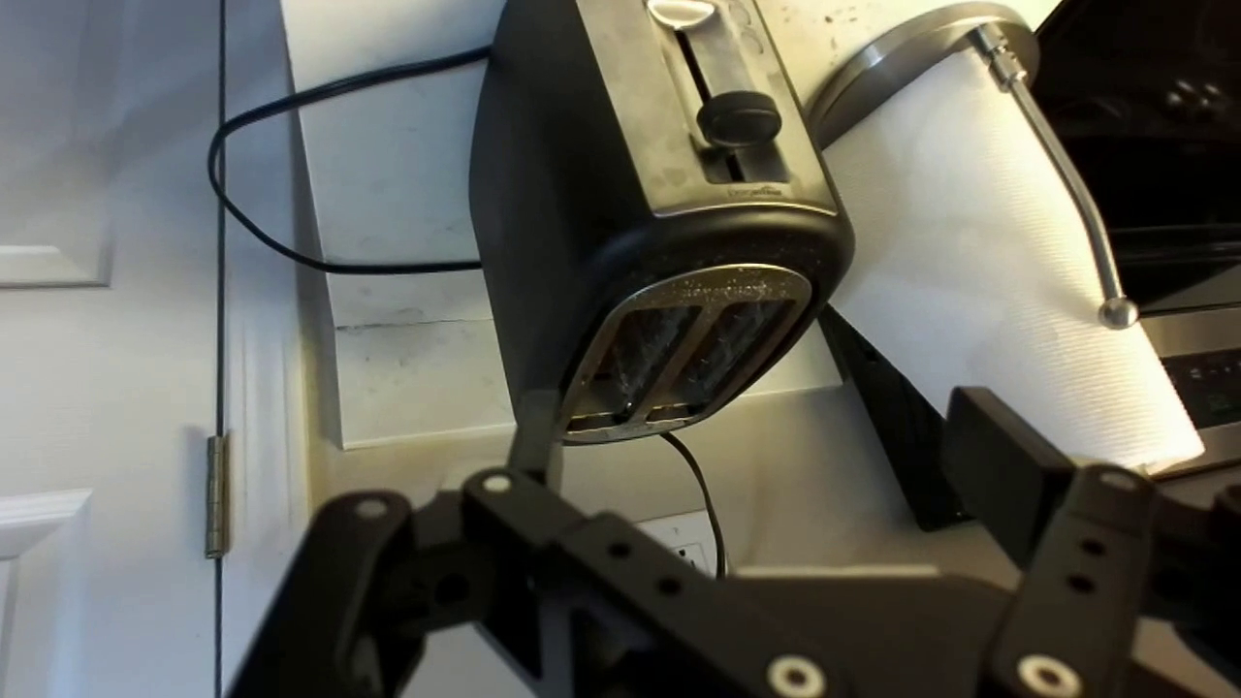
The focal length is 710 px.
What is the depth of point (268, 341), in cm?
60.7
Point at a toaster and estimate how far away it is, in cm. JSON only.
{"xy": [665, 236], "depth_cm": 28.3}
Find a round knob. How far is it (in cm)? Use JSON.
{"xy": [739, 114], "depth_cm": 28.7}
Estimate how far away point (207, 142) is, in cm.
69.4
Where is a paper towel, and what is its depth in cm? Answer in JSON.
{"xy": [971, 297], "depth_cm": 43.3}
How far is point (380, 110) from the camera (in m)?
0.42
